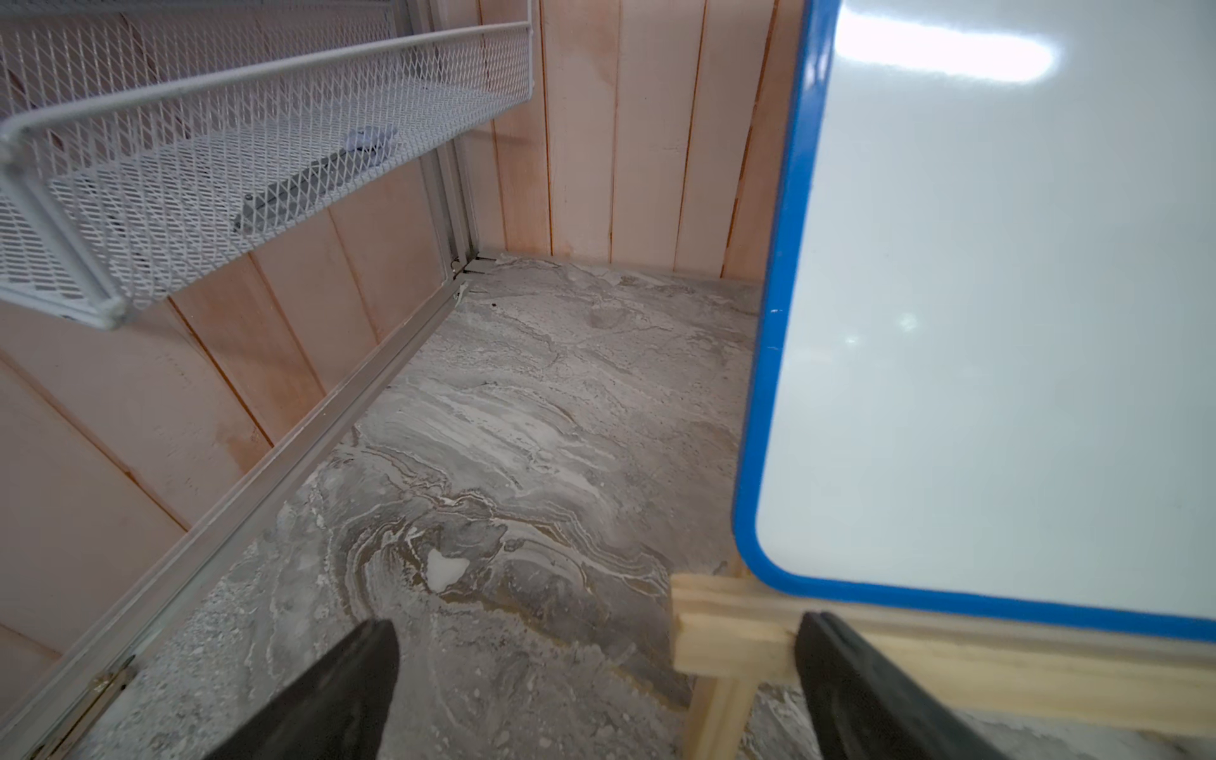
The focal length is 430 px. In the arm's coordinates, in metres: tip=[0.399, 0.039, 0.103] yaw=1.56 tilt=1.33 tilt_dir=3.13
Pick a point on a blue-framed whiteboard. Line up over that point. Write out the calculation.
Blue-framed whiteboard: at (987, 329)
Going straight down, the gripper lands at: (596, 739)
Error right in the image: about 0.082 m
Error up in the image: about 0.036 m
Image right, in the arm's axes = (cos(yaw), sin(yaw)) = (cos(1.56), sin(1.56)) = (0.011, 1.000)
Image up, in the arm's axes = (-sin(yaw), cos(yaw)) = (-1.000, 0.011)
Move = error right * image right + error up * image up = 0.082 * (0.011, 1.000) + 0.036 * (-1.000, 0.011) = (-0.035, 0.082) m
New position = tip + move = (0.399, 0.039) + (-0.035, 0.082) = (0.364, 0.121) m
Distance to move = sqrt((-0.035)^2 + 0.082^2) = 0.089 m
Lined up already (within 0.02 m)? 0.089 >= 0.02, so no
